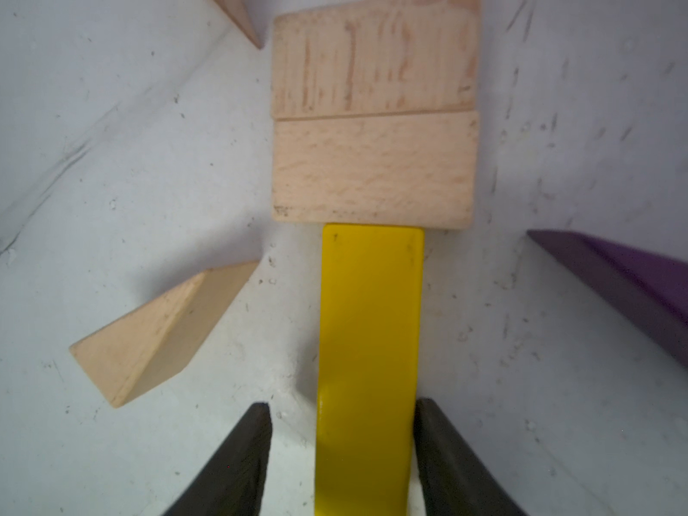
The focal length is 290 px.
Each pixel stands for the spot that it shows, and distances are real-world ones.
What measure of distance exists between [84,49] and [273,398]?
17.1cm

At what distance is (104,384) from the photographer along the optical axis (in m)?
0.101

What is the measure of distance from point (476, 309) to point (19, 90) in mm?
237

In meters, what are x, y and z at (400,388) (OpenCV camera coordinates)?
(0.017, 0.037, 0.090)

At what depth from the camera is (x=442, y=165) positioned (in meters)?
0.082

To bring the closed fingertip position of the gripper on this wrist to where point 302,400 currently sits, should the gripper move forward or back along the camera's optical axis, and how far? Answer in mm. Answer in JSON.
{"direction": "forward", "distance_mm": 20}

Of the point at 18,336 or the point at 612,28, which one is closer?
the point at 612,28

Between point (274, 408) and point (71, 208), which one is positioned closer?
point (274, 408)

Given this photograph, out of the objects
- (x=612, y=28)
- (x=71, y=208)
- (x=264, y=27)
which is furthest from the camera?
(x=71, y=208)

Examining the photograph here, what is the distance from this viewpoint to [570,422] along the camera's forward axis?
0.306 feet

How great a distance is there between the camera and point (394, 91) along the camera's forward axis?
3.28 inches

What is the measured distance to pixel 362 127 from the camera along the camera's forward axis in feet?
0.284

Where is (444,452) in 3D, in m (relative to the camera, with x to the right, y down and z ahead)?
(0.025, 0.045, 0.073)

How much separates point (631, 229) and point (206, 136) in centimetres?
14.8

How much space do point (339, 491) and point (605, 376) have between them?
90 mm

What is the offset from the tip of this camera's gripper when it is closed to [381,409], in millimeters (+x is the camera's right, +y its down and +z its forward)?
(12, -5, -5)

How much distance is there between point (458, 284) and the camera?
0.097 meters

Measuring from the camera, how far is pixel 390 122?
0.084 meters

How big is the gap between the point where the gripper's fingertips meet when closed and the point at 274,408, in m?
0.037

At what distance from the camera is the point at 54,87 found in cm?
13.8

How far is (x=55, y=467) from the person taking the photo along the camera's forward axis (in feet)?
0.520

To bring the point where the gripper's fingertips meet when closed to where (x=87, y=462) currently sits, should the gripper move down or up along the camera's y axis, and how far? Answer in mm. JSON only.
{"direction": "down", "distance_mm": 51}

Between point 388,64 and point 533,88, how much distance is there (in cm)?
4.5

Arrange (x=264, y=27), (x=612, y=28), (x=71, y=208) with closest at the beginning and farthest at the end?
1. (x=612, y=28)
2. (x=264, y=27)
3. (x=71, y=208)

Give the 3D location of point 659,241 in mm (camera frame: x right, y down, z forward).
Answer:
(89, -4, 83)

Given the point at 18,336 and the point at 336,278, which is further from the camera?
the point at 18,336

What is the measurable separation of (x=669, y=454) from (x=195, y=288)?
0.488 feet
